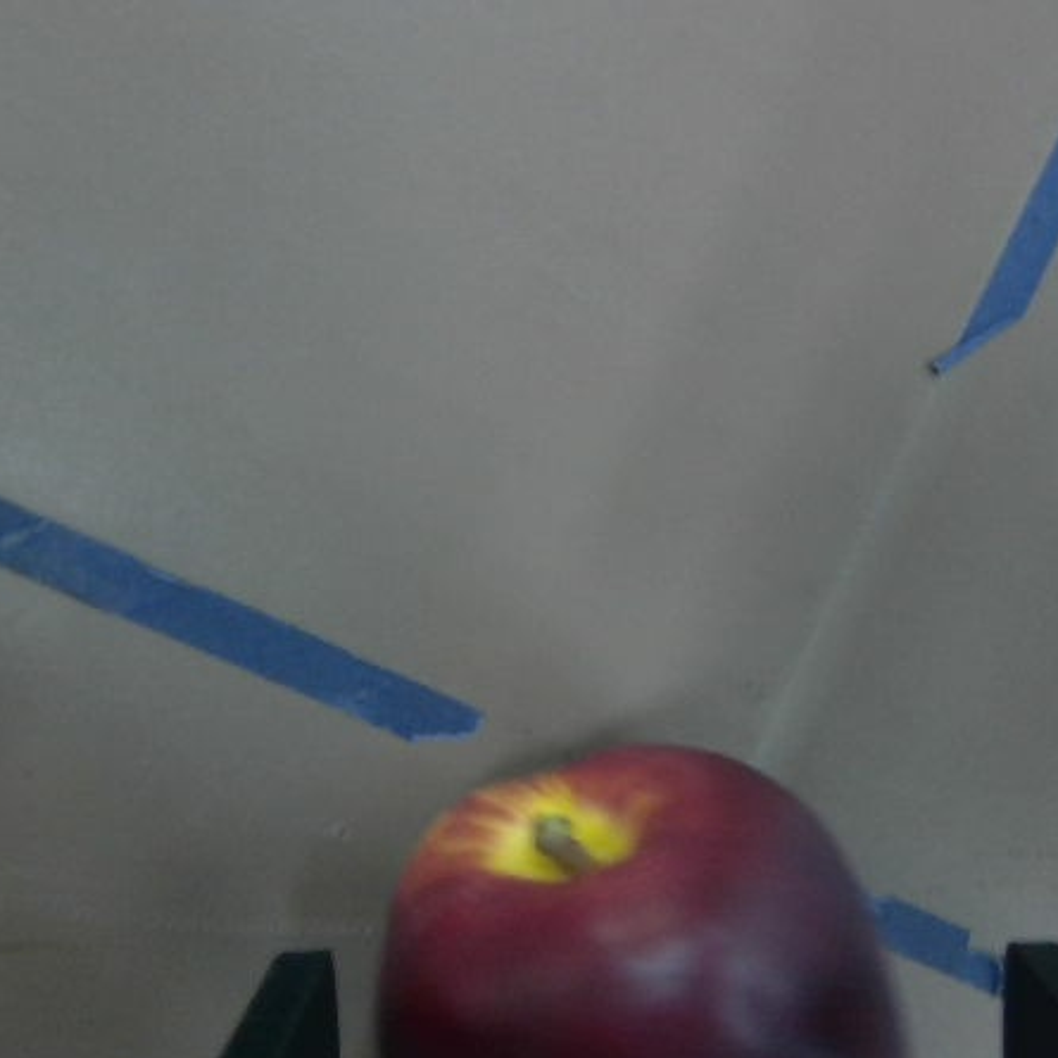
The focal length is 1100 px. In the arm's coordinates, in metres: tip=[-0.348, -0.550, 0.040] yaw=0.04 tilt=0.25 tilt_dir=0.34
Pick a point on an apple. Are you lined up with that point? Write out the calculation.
Apple: pixel (643, 975)
Going straight down, the gripper lands at: (650, 955)
Offset right in the image ≈ -0.001 m
Offset up in the image ≈ -0.003 m
Image right, in the arm's axes = (cos(yaw), sin(yaw)) = (cos(0.04), sin(0.04)) = (0.999, 0.040)
Image up, in the arm's axes = (-sin(yaw), cos(yaw)) = (-0.040, 0.999)
Move = offset right · image right + offset up · image up = -0.001 · (0.999, 0.040) + (-0.003) · (-0.040, 0.999) = (-0.001, -0.003) m
Target = tip + move = (-0.348, -0.550) + (-0.001, -0.003) = (-0.349, -0.553) m
Length of the move = √((-0.001)² + (-0.003)²) = 0.003 m
Lined up (within 0.02 m)? 0.003 < 0.02, so yes
